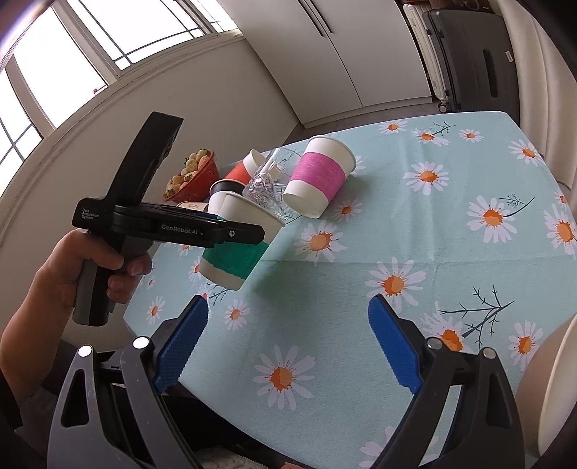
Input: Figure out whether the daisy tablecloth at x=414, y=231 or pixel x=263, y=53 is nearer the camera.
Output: The daisy tablecloth at x=414, y=231.
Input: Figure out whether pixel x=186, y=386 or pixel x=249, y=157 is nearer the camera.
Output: Pixel x=186, y=386.
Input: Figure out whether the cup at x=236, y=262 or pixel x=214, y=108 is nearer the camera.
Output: The cup at x=236, y=262.
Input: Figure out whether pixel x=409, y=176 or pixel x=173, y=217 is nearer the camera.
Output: Pixel x=173, y=217.
